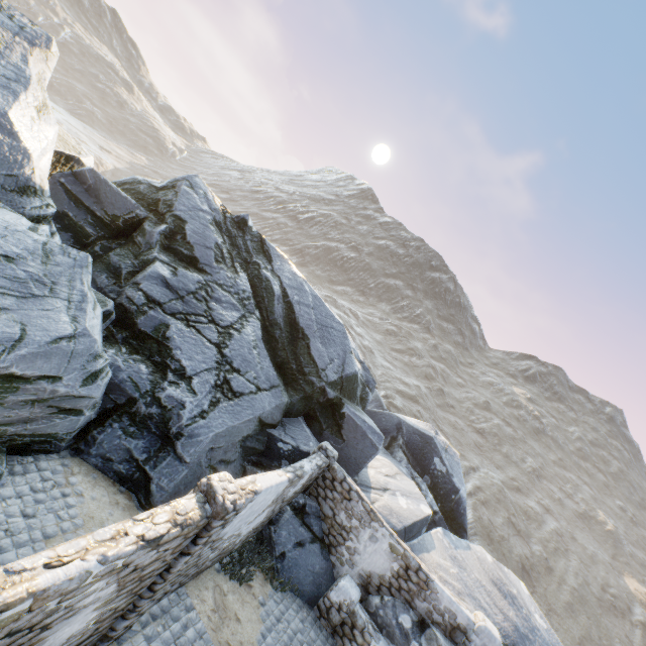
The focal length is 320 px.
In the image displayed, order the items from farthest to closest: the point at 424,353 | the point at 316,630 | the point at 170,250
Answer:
1. the point at 424,353
2. the point at 170,250
3. the point at 316,630

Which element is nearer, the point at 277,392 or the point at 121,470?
the point at 121,470

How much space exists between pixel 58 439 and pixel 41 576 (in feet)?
18.2

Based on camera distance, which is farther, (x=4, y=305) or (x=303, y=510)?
(x=303, y=510)

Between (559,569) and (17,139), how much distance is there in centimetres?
5122

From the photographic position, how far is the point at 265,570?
913cm

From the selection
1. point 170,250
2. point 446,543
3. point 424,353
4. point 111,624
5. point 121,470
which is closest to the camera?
point 111,624

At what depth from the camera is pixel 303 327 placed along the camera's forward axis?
1409 centimetres

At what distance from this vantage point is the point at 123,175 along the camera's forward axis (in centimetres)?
6719

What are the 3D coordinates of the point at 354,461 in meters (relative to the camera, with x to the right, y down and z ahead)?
(1.30, 5.69, 13.23)

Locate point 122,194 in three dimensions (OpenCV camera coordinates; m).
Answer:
(-7.61, -4.89, 12.27)

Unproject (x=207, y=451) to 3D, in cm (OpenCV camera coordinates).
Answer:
(-313, 349, 876)

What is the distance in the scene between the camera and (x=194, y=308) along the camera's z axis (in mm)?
10617

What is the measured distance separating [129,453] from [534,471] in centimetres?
6064

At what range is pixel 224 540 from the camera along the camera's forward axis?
714cm

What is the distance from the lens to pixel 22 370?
18.3ft

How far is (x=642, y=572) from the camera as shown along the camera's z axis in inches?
1812

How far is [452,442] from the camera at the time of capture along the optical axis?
141 feet

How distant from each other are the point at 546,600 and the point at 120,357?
40.7 metres

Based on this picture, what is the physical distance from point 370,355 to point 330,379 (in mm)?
34576

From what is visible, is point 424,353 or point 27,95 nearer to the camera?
point 27,95

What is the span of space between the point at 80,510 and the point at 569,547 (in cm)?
5206

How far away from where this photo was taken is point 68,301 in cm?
710
